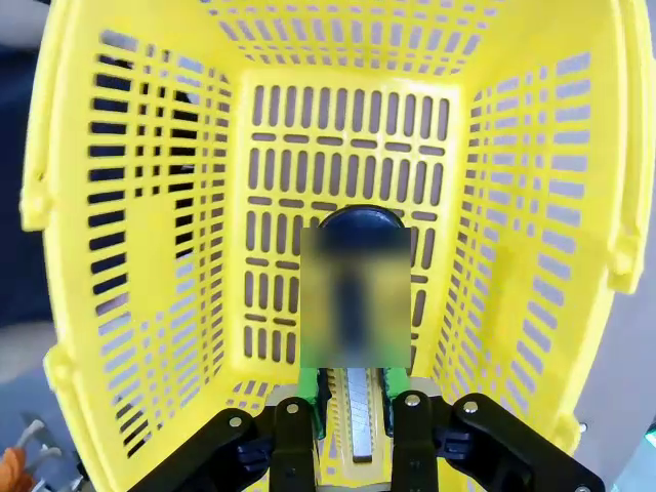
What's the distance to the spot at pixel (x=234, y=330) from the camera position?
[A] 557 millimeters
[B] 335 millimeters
B
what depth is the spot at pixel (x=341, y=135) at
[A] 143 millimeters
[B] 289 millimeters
B
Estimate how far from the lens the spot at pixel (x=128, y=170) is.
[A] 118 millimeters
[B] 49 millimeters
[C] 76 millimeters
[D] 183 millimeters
D
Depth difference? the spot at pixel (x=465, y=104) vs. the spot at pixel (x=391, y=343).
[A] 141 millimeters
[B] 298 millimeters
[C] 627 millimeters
A
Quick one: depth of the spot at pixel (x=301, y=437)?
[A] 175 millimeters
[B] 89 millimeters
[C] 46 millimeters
B
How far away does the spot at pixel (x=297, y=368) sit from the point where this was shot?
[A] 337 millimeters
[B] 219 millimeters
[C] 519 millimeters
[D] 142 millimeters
A
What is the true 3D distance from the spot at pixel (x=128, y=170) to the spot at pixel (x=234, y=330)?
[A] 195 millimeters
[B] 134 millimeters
A
